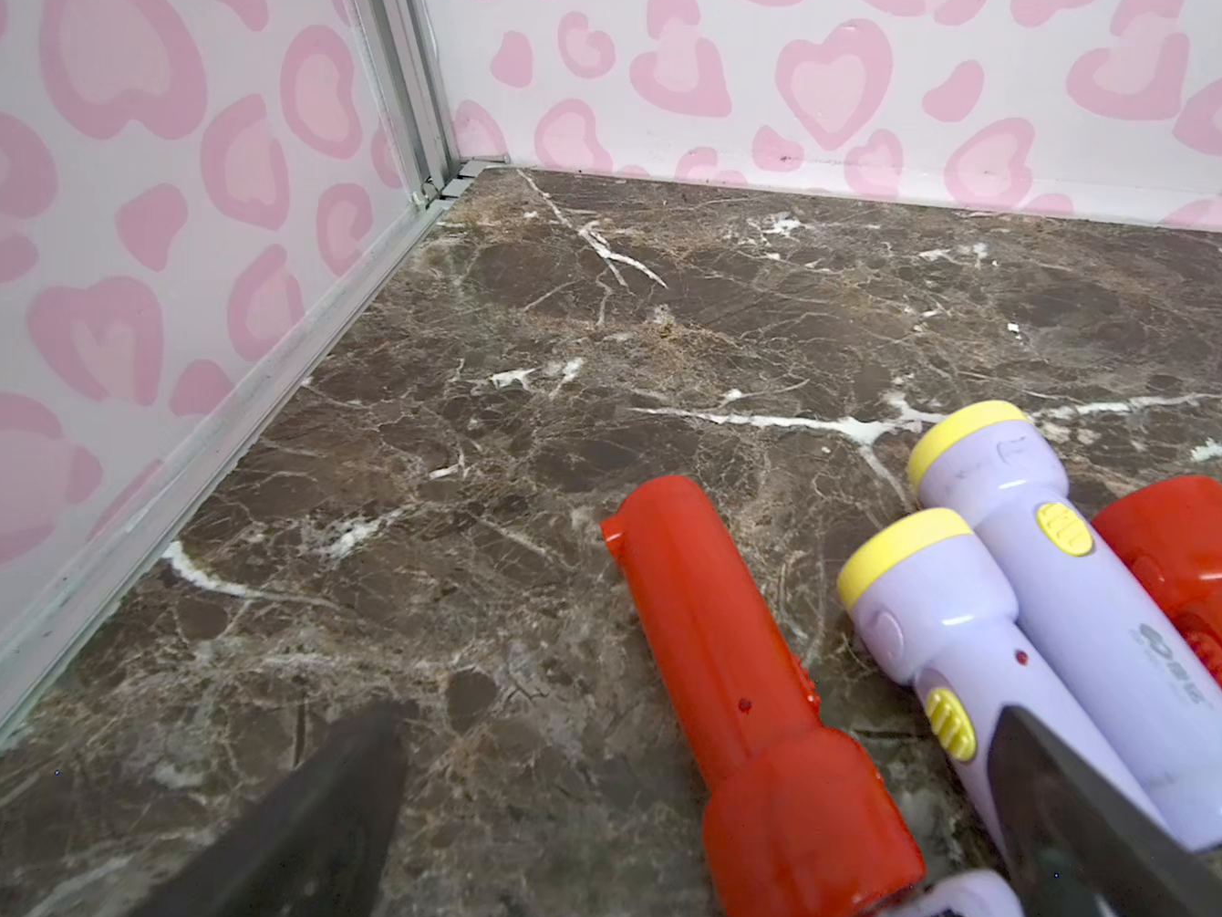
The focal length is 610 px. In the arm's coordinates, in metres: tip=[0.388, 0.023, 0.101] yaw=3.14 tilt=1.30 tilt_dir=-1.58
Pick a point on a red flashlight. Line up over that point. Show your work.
Red flashlight: pixel (812, 855)
Going straight down, the gripper lands at: (688, 880)
Error right in the picture: about 0.025 m
Error up in the picture: about -0.004 m
Picture right, in the arm's axes = (cos(yaw), sin(yaw)) = (cos(3.14), sin(3.14)) = (-1.000, 0.002)
Picture up, in the arm's axes = (-sin(yaw), cos(yaw)) = (-0.002, -1.000)
Move = error right * picture right + error up * picture up = 0.025 * (-1.000, 0.002) + (-0.004) * (-0.002, -1.000) = (-0.025, 0.004) m
Goal = tip + move = (0.388, 0.023) + (-0.025, 0.004) = (0.363, 0.027) m
Length of the move = sqrt((-0.025)^2 + 0.004^2) = 0.025 m
Already lined up (within 0.02 m)? 0.025 >= 0.02, so no
